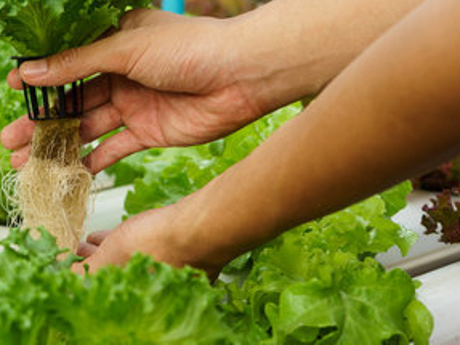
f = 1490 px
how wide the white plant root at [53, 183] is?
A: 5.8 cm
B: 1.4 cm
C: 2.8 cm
A: 5.8 cm

